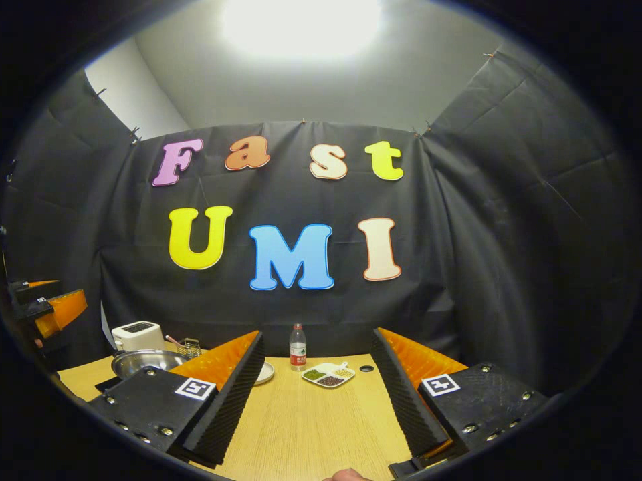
[request] For this image, is point (299, 221) less than 520 mm away from the camera?
[reply] no
[request] For this image, is point (202, 317) less than 500 mm away from the camera?
[reply] no
[request] For this image, is point (337, 159) less than 400 mm away from the camera?
[reply] no
[request] For this image, is point (249, 147) less than 1700 mm away from the camera?
[reply] yes
[request] For this image, is point (142, 274) less than 400 mm away from the camera?
[reply] no
